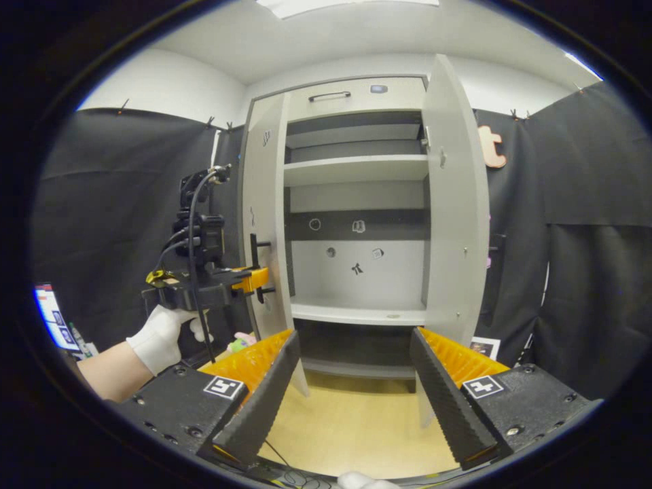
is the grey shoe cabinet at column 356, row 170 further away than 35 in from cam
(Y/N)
N

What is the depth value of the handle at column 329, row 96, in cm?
48.7 cm

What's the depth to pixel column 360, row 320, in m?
0.559 m

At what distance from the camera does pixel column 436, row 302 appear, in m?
0.389 m

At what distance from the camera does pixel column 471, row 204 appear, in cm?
20.7 cm

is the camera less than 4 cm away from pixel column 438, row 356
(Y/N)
N

